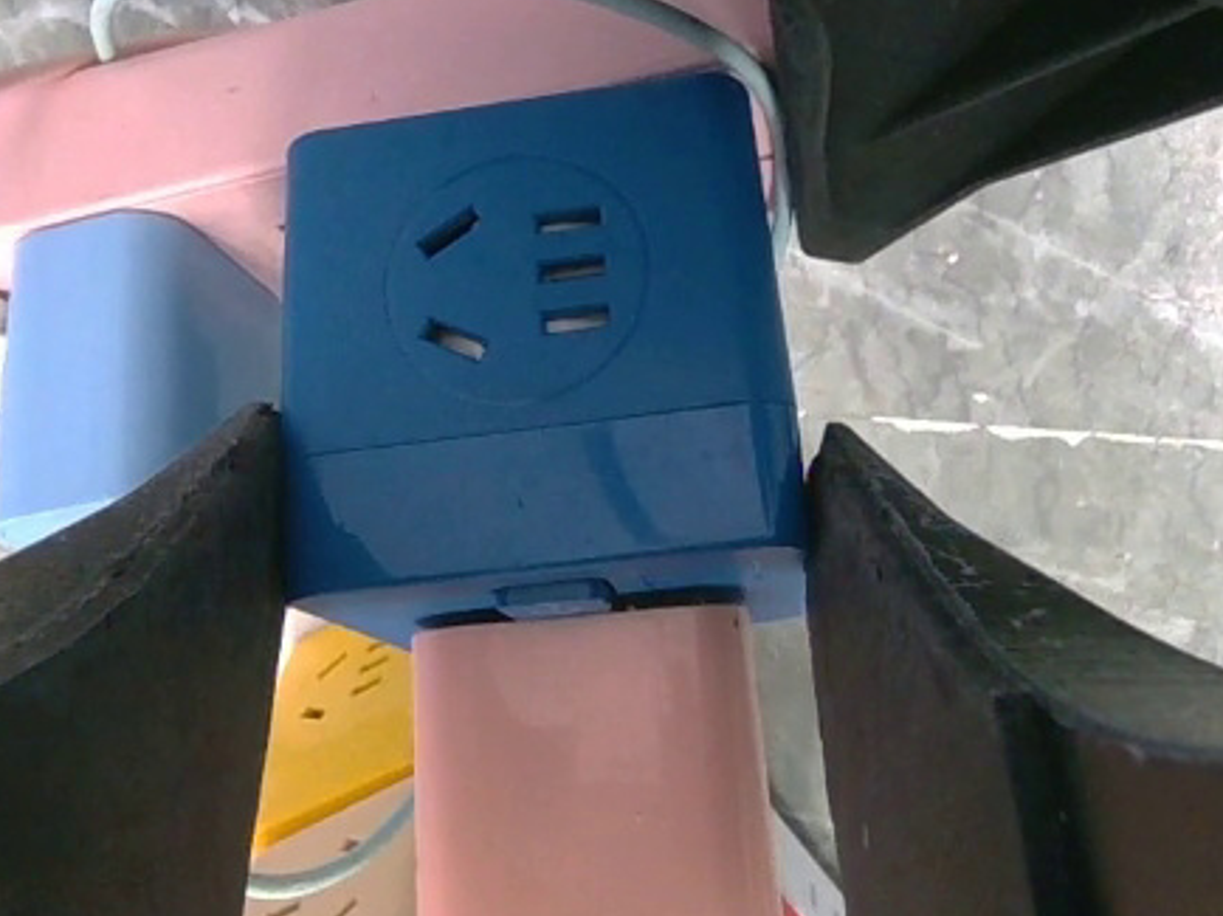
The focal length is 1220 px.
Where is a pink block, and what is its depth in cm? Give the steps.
Location: (596, 849)
Edges: (417, 800), (763, 786)
Size in the image = √((763 − 417)² + (800 − 786)²) = 346 px
Physical size ≈ 3.8 cm
Depth = focal length × physical size / size in the image = 1220 × 3.8 / 346 = 13.4 cm
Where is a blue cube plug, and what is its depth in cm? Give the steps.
Location: (539, 364)
Edges: (516, 101), (550, 613)
Size in the image = √((550 − 516)² + (613 − 101)²) = 513 px
Physical size ≈ 6.0 cm
Depth = focal length × physical size / size in the image = 1220 × 6.0 / 513 = 14.3 cm
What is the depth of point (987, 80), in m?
0.145
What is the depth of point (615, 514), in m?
0.128
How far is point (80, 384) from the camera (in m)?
0.163
